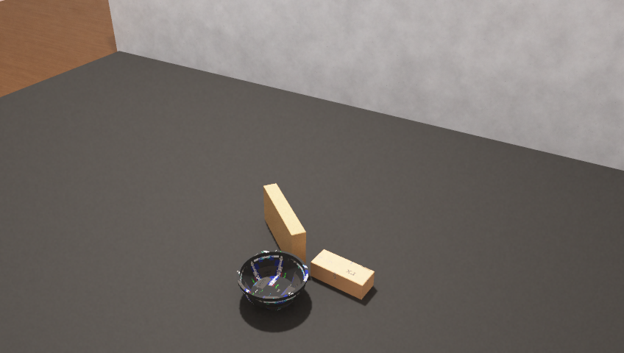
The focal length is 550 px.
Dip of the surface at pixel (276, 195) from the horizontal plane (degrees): 0
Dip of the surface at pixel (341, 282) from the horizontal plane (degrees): 90
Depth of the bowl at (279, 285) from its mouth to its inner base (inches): 1.3
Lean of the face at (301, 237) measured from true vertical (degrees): 0
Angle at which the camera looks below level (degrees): 32
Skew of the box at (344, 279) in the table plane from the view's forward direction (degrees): 57
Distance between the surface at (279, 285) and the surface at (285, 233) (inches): 3.0
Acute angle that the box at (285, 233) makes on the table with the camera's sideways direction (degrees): 69
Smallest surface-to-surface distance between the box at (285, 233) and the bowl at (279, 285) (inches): 0.3
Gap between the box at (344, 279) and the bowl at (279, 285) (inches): 0.7
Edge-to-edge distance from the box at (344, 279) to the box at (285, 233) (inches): 0.6
